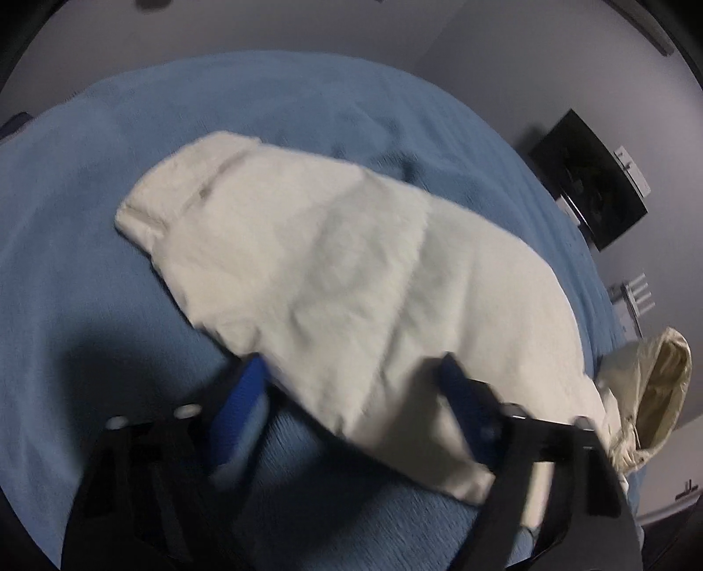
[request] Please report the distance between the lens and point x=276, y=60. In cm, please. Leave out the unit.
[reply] 30.5
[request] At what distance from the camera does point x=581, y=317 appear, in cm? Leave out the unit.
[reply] 38.7
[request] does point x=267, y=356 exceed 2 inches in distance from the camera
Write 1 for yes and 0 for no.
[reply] 1
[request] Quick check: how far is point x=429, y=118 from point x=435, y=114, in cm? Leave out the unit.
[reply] 6.4
